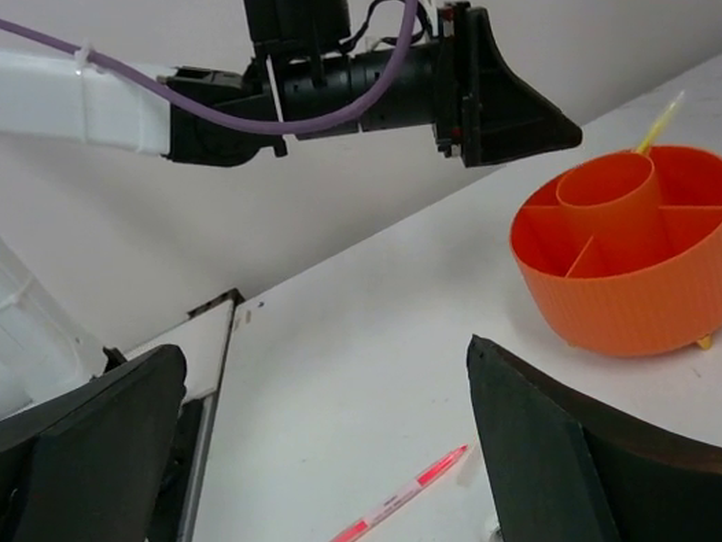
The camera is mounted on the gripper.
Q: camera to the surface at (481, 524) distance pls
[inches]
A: 13.9 in
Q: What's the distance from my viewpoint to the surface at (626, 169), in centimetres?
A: 38.2 cm
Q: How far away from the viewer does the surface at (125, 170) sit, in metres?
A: 0.707 m
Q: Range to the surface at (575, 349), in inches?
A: 16.8 in
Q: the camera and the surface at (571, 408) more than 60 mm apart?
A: yes
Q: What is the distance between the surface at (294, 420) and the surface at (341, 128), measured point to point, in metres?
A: 0.287 m
